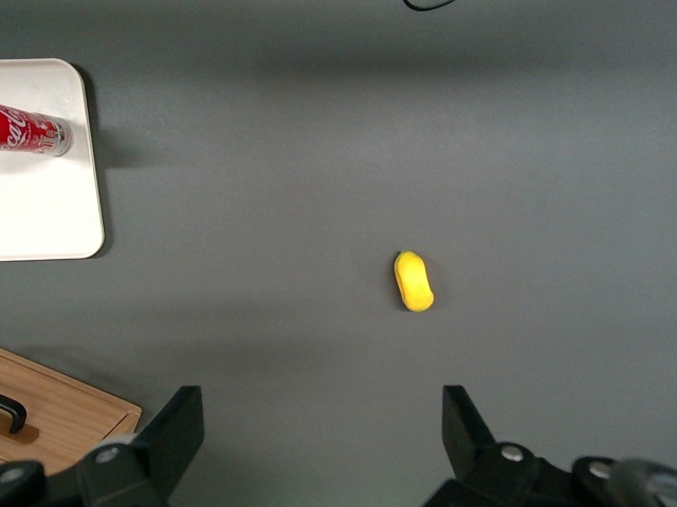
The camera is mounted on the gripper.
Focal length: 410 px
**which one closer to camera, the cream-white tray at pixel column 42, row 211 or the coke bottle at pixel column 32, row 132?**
the coke bottle

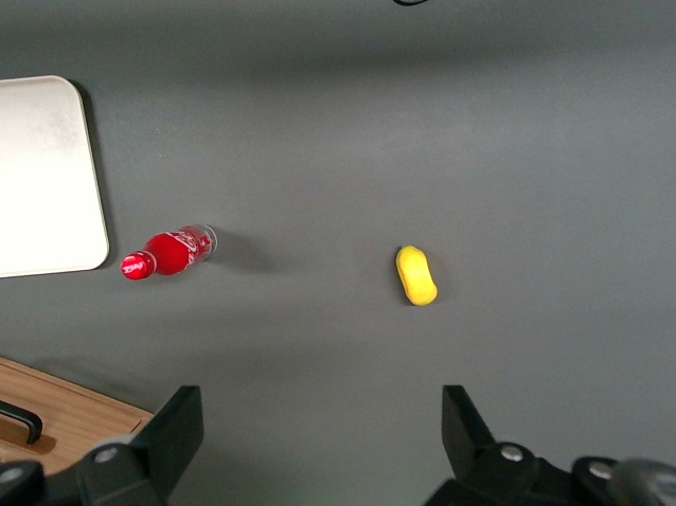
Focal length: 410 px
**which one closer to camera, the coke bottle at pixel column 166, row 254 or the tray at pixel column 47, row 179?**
the coke bottle

